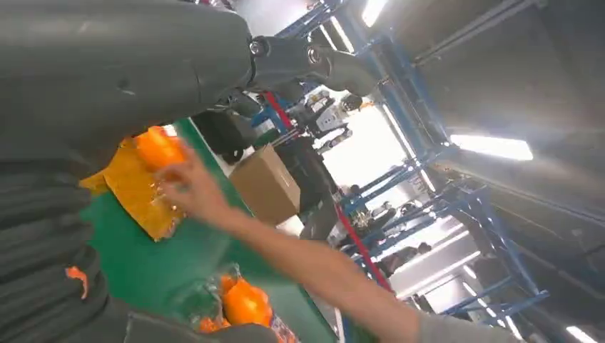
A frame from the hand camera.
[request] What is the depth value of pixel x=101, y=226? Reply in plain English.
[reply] The depth is 37.7 cm.
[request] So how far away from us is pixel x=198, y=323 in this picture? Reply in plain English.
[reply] Close to 38.9 cm.
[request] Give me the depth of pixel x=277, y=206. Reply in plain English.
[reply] It's about 89.6 cm away.
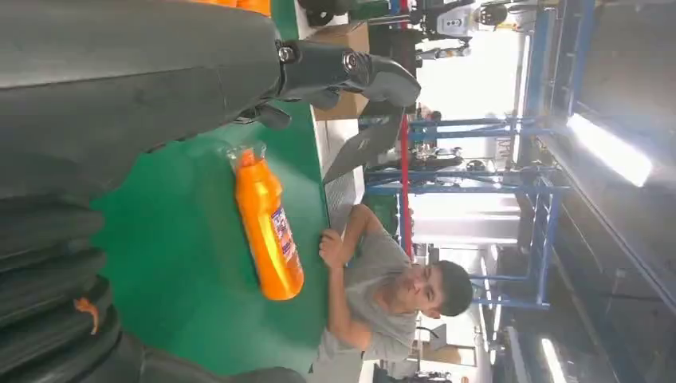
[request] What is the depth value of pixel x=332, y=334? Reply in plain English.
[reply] The depth is 97.1 cm.
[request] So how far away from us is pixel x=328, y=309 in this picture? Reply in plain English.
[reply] Close to 96.8 cm.
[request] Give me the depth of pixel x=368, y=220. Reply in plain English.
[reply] It's about 119.4 cm away.
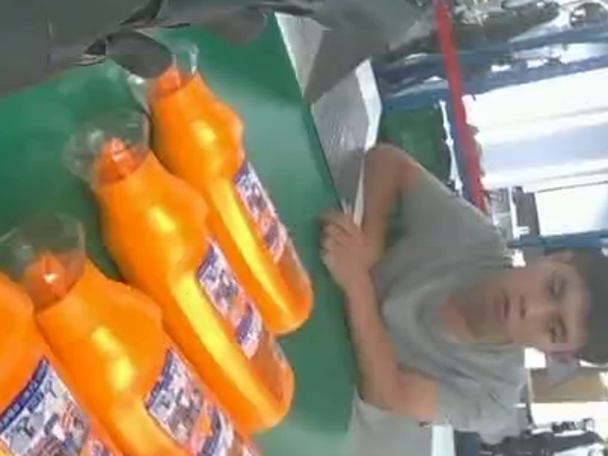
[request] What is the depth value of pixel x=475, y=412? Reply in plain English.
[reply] The depth is 107.4 cm.
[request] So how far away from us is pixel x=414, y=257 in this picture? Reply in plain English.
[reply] Close to 109.0 cm.
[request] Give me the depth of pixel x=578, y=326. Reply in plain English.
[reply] It's about 90.2 cm away.
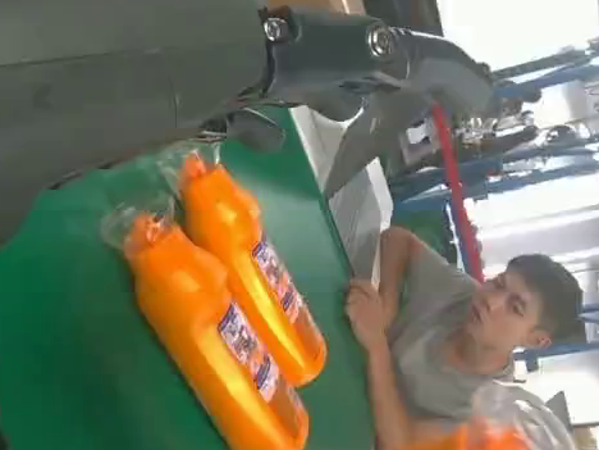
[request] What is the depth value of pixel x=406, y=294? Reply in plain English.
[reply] The depth is 110.9 cm.
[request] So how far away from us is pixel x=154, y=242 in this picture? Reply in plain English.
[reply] Close to 42.5 cm.
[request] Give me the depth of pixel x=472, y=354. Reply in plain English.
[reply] It's about 95.5 cm away.
